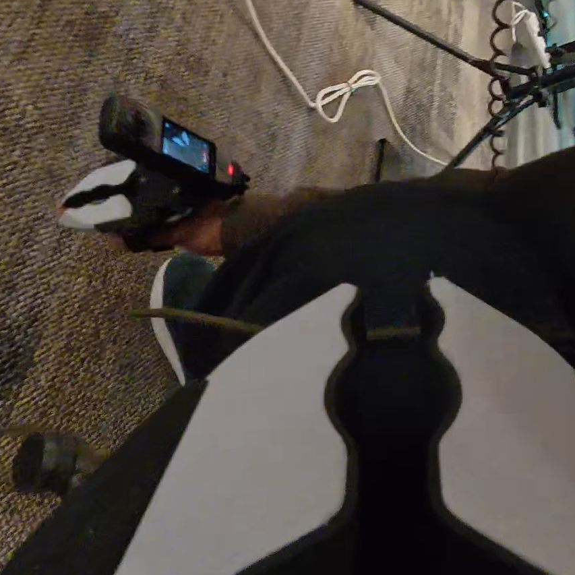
- Identify whichever of the spot at (x=434, y=73) and the spot at (x=510, y=450) lies farther from the camera.
- the spot at (x=434, y=73)
- In terms of distance to the camera, which is greater: the spot at (x=310, y=277) or the spot at (x=495, y=314)?
- Farther: the spot at (x=310, y=277)
- How far into the scene is the spot at (x=165, y=3), counting from the camera?
- Its depth is about 0.93 meters.
- does the spot at (x=460, y=391) sit closer to the lens than the spot at (x=555, y=546) does
True or false?
- False.
